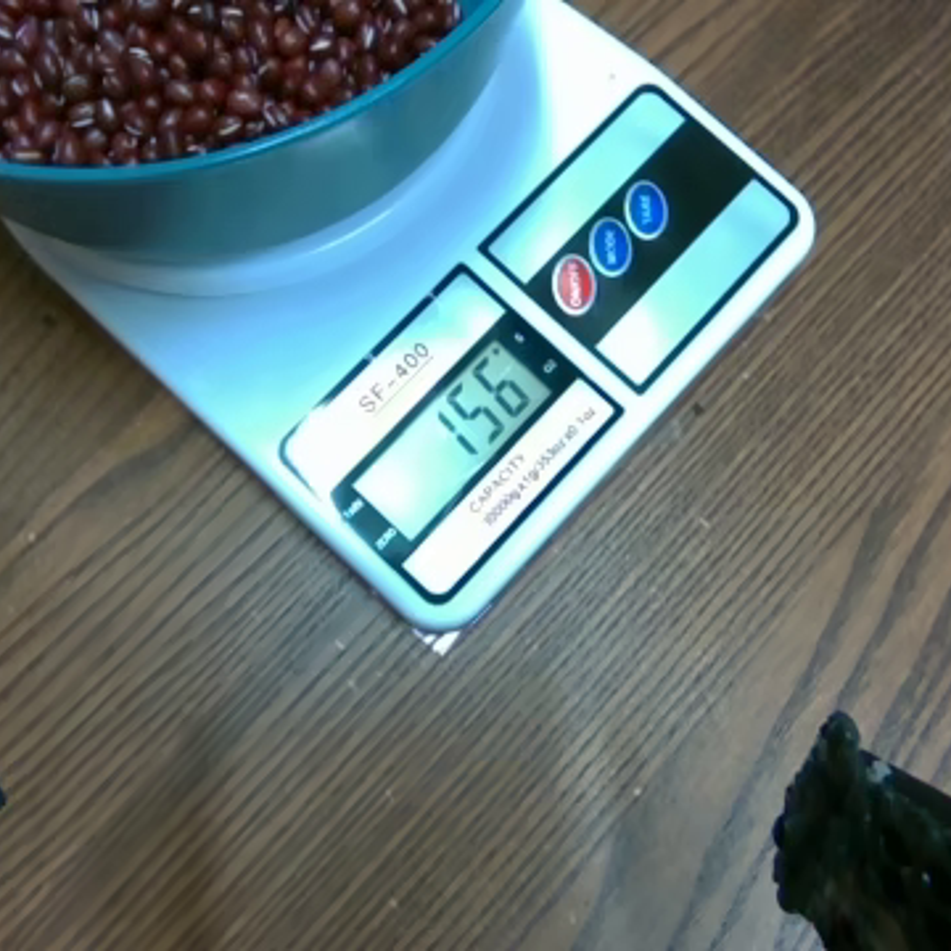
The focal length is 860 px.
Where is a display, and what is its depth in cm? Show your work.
Position in the image: (490, 397)
Opposite edges: (380, 511), (522, 362)
Size in pixels = sqrt((522 - 380)**2 + (511 - 362)**2) = 206 px
Actual size ~ 5.2 cm
Depth = focal length * actual size / size in pixels = 860 * 5.2 / 206 = 21.7 cm
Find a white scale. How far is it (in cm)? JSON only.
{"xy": [431, 360], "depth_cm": 21.4}
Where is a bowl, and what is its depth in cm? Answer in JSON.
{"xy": [225, 202], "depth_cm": 15.4}
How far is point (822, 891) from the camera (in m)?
0.095
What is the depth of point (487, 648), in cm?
21.5
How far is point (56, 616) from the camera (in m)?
0.222
